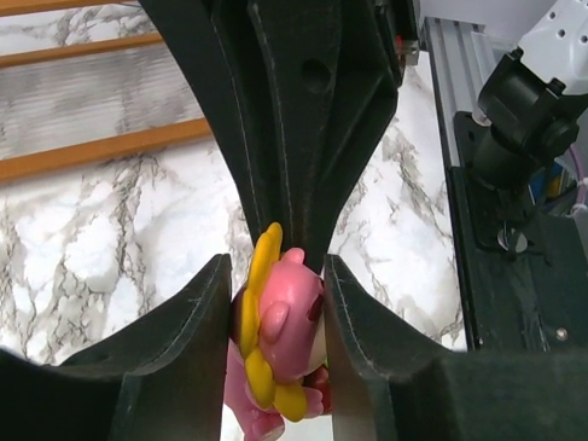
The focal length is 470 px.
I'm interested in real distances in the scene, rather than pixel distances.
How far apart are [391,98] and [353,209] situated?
310 mm

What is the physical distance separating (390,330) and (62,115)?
51.8 centimetres

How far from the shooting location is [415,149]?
0.538m

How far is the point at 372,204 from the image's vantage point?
48.4 cm

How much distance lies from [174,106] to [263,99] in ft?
1.402

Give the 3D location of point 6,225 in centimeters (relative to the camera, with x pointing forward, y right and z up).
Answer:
(42.5, -25.7, -0.4)

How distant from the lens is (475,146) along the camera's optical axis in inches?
21.24

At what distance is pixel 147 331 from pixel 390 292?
362 mm

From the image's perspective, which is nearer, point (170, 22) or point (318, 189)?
point (170, 22)

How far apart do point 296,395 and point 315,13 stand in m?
0.103

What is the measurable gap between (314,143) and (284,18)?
3.6 centimetres

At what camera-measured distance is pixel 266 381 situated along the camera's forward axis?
13.0cm

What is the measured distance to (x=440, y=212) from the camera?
1.601 feet

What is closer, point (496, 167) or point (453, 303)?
point (453, 303)

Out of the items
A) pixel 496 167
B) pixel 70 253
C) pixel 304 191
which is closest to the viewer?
pixel 304 191

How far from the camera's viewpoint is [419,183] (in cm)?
50.8

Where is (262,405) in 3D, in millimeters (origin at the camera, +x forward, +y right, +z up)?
(129, -8, -50)

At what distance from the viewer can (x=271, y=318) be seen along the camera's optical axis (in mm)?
130

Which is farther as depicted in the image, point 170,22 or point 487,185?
point 487,185

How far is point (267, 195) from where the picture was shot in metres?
0.151

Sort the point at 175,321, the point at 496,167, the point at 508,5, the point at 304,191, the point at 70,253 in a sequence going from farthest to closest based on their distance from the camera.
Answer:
the point at 508,5
the point at 496,167
the point at 70,253
the point at 304,191
the point at 175,321

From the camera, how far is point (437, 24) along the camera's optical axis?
27.42 inches

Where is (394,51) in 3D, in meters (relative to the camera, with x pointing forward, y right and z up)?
(0.149, 0.032, 0.054)
